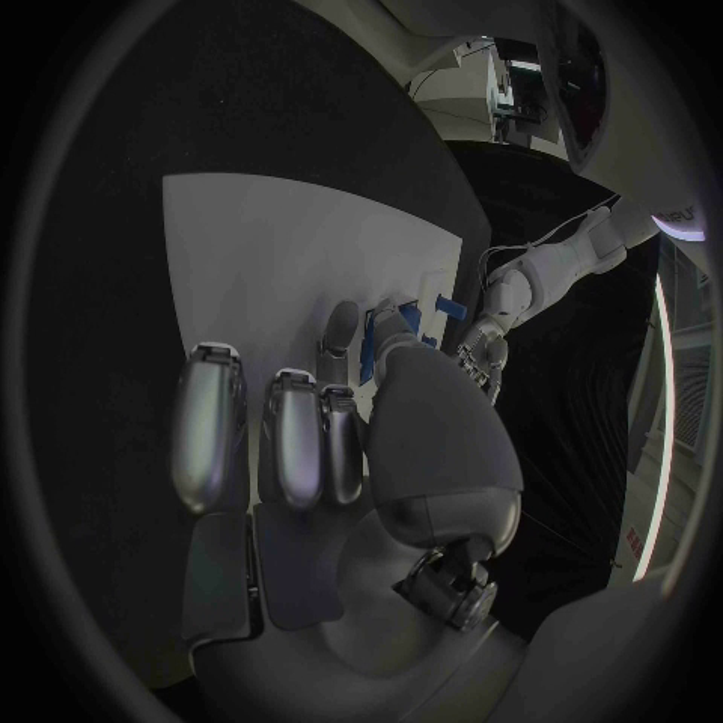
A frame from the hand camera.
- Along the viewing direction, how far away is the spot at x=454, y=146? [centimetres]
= 89.3
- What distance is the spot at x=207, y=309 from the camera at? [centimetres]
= 8.9
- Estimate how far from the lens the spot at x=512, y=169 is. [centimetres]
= 74.6
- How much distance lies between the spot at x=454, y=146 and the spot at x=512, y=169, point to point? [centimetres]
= 37.0
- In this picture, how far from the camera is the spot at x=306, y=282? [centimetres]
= 13.2
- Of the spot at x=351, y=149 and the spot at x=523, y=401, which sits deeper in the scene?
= spot at x=523, y=401
